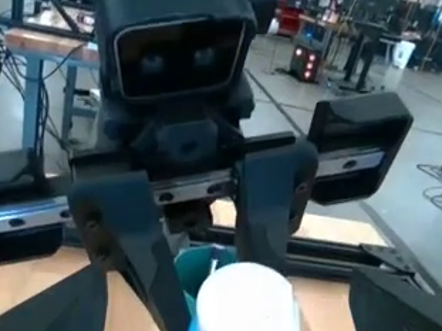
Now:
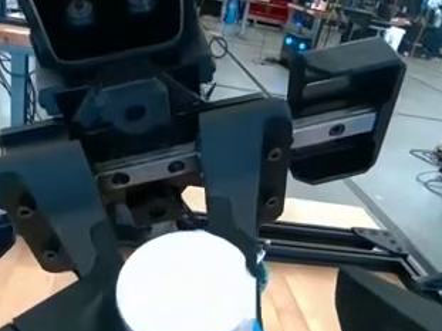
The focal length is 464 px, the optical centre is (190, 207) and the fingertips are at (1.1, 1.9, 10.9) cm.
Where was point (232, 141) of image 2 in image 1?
[270, 177]
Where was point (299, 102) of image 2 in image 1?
[320, 138]
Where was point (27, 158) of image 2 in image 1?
[101, 183]
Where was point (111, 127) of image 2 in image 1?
[166, 155]
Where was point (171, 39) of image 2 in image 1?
[221, 83]
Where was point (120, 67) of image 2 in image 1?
[176, 104]
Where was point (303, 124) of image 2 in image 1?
[323, 158]
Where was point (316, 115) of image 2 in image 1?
[333, 151]
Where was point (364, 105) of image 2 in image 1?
[375, 145]
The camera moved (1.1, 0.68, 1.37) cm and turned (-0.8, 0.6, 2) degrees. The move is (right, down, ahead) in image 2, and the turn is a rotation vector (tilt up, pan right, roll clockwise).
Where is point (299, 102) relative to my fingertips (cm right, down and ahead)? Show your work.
Match in image 1: (320, 138)
Lens distortion: small
Without the rotation = (320, 138) rotated by (0.8, -0.6, -2) degrees = (312, 127)
Disparity in y = 127 - 102 = 25 px
Pixels from centre = 127 - 207 = -80 px
Depth = (focal length × move down - pixels from centre × move ahead) / disparity = (464 × 0.68 - (-80) × 1.37) / 25 = (315.52 - (-109.6)) / 25 = 425.12 / 25 = 17.0 cm
Right of the camera = (x - centre x) × depth / focal length = (299 - 190) × 17.0 / 464 = 4.0 cm
Down from the camera = (y - centre y) × depth / focal length = (102 - 207) × 17.0 / 464 = -3.8 cm
Offset = (right, down, depth) - fingertips = (4.0, -3.8, 17.0) - (1.1, 1.9, 10.9) = (2.9, -5.7, 6.1) cm
Between the fingers? no
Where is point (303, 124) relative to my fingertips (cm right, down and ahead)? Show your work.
Match in image 1: (323, 158)
Lens distortion: small
Without the rotation = (323, 158) rotated by (0.8, -0.6, -2) degrees = (316, 147)
Disparity in y = 147 - 124 = 23 px
Pixels from centre = 147 - 207 = -60 px
Depth = (focal length × move down - pixels from centre × move ahead) / disparity = (464 × 0.68 - (-60) × 1.37) / 23 = (315.52 - (-82.2)) / 23 = 397.72 / 23 = 17.3 cm
Right of the camera = (x - centre x) × depth / focal length = (303 - 190) × 17.3 / 464 = 4.2 cm
Down from the camera = (y - centre y) × depth / focal length = (124 - 207) × 17.3 / 464 = -3.1 cm
Offset = (right, down, depth) - fingertips = (4.2, -3.1, 17.3) - (1.1, 1.9, 10.9) = (3.1, -5.0, 6.4) cm
Between the fingers? no
